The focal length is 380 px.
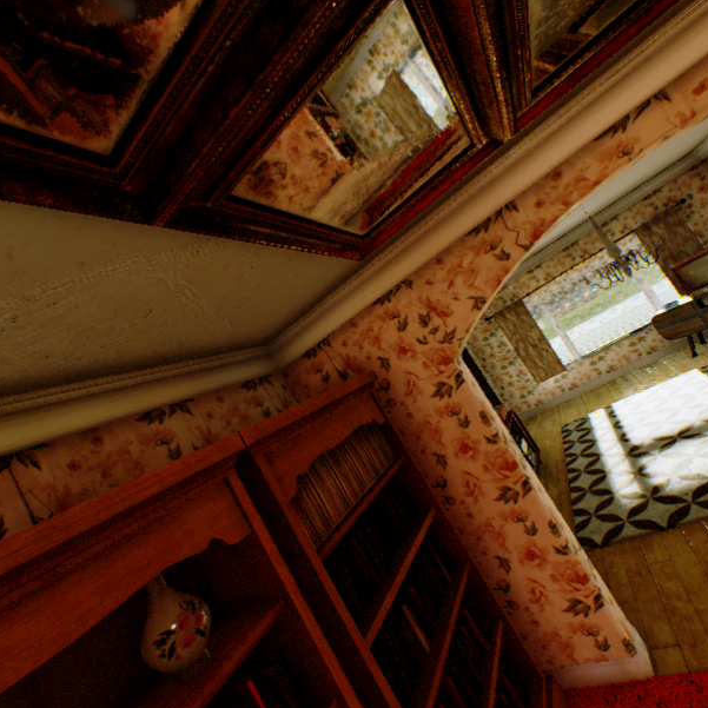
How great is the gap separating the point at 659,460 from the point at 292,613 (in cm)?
482

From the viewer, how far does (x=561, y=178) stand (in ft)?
7.07

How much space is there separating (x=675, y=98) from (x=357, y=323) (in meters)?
2.13

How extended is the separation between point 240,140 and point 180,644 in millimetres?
1523

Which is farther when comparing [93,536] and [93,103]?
[93,536]

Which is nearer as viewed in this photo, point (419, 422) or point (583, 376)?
point (419, 422)

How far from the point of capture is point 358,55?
1004mm

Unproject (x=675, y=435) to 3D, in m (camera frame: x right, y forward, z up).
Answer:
(4.01, 4.69, -1.02)

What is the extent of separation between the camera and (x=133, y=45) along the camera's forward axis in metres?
0.71

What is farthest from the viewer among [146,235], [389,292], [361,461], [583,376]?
[583,376]

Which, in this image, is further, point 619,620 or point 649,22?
point 619,620

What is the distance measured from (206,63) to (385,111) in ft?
2.19

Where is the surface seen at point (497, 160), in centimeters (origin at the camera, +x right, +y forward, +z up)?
(83, 217, 111)

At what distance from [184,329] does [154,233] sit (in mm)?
862

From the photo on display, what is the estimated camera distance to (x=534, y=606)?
2575mm

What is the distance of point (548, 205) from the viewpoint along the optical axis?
7.22ft

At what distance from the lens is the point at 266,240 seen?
151cm

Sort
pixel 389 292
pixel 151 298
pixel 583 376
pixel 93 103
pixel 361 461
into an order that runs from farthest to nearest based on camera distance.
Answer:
pixel 583 376
pixel 389 292
pixel 361 461
pixel 151 298
pixel 93 103

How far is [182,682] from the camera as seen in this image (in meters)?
1.19

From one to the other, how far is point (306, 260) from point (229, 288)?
45 centimetres

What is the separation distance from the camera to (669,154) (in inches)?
231

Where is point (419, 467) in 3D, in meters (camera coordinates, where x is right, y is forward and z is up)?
(0.47, 2.66, -0.80)

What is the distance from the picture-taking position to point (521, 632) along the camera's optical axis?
2640mm
